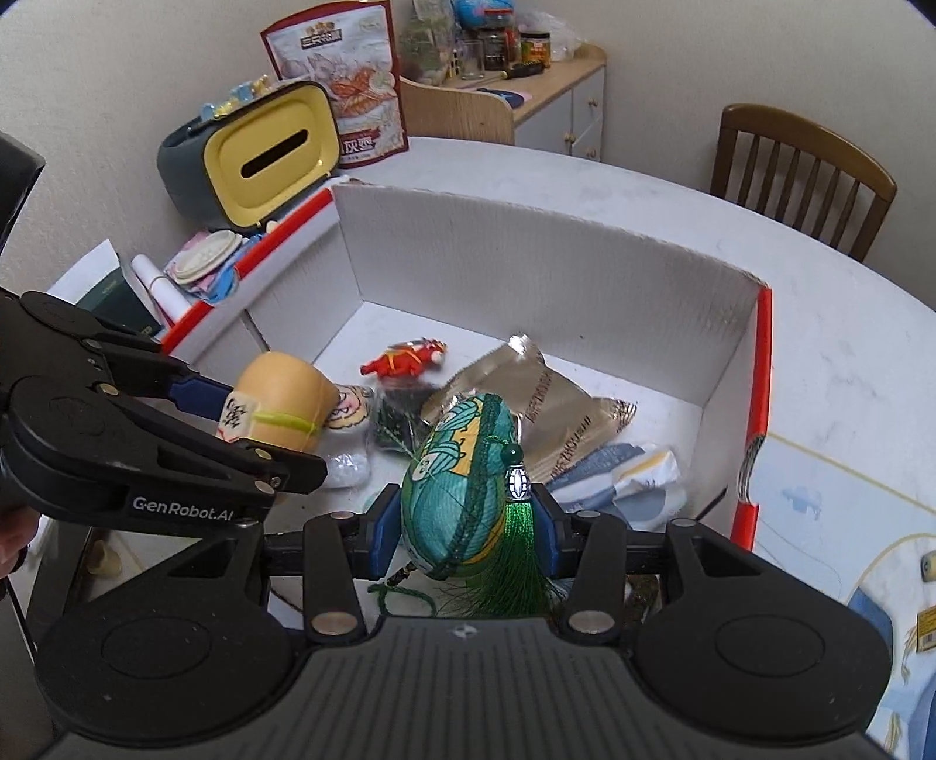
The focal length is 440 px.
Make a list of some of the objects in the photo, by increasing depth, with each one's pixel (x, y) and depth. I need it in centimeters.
- blue white plastic packet: [639, 486]; 16.4 cm
- beige foil snack packet: [559, 424]; 22.4 cm
- red toy figurine: [412, 358]; 27.7 cm
- white cardboard box: [357, 270]; 31.8 cm
- white paper roll: [169, 297]; 36.1 cm
- red white snack pouch: [346, 48]; 38.8 cm
- glass jar: [494, 41]; 66.9 cm
- glass jar: [536, 47]; 67.9 cm
- glass jar: [471, 57]; 69.8 cm
- white wooden cabinet: [571, 124]; 72.3 cm

